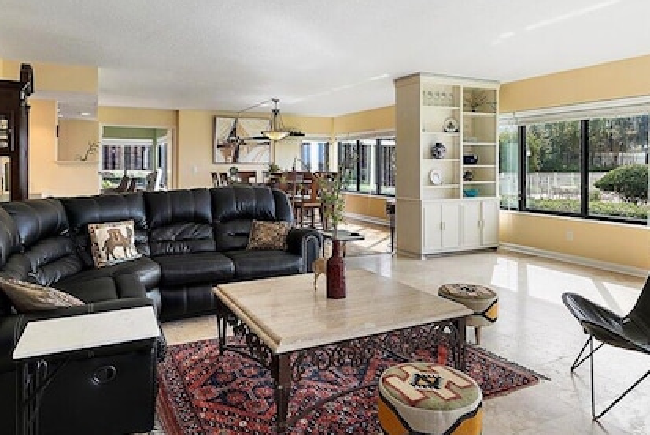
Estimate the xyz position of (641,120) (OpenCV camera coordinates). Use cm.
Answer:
(371, -114, 531)

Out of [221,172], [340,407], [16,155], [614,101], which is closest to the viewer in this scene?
[340,407]

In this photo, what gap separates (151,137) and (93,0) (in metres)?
8.53

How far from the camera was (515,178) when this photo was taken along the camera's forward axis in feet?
22.6

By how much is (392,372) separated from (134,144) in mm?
11396

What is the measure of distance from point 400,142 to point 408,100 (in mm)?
615

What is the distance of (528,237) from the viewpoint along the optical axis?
6.62 meters

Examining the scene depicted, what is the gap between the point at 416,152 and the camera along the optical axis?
249 inches

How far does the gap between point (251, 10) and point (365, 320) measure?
2.68m

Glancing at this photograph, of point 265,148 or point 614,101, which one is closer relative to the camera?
point 614,101

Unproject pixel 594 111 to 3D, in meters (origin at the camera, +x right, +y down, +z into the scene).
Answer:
(3.36, -1.34, 5.65)

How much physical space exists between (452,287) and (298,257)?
5.03ft

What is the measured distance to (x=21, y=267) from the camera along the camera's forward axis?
295cm

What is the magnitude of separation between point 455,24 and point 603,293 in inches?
118

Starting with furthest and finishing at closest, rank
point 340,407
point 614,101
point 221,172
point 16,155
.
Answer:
1. point 221,172
2. point 614,101
3. point 16,155
4. point 340,407

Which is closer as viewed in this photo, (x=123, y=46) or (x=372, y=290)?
(x=372, y=290)

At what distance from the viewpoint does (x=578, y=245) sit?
5977 mm

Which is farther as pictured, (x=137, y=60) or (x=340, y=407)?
(x=137, y=60)

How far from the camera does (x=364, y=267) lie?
19.6 ft

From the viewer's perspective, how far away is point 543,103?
6.19m

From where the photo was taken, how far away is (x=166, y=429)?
2.43 meters

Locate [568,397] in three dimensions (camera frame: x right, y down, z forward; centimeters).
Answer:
(137, 100, 267)

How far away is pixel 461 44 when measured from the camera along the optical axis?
4.67 m
